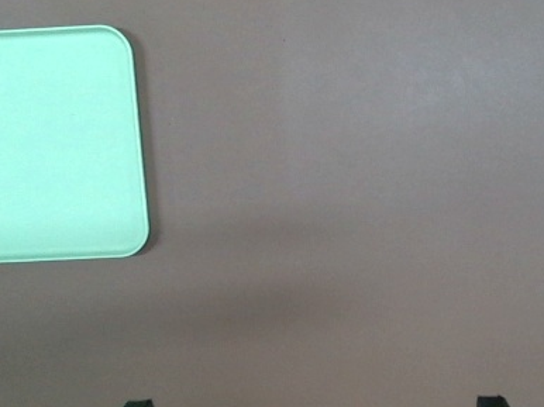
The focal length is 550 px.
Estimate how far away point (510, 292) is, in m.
0.648
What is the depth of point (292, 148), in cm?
63.0
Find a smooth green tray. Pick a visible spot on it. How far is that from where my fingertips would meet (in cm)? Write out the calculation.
Where the fingertips would meet: pixel (317, 406), depth ≈ 16.4 cm
Smooth green tray: pixel (21, 157), depth ≈ 63.1 cm
Ahead = object depth − fingertip depth = 63.1 − 16.4 = 46.7 cm
Right of the fingertips ≈ -37.6 cm
Down from the fingertips ≈ -11.9 cm
Distance = √(ahead² + right² + down²) = √(46.7² + (-37.6)² + (-11.9)²) = 61.1 cm
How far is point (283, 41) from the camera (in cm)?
61.6
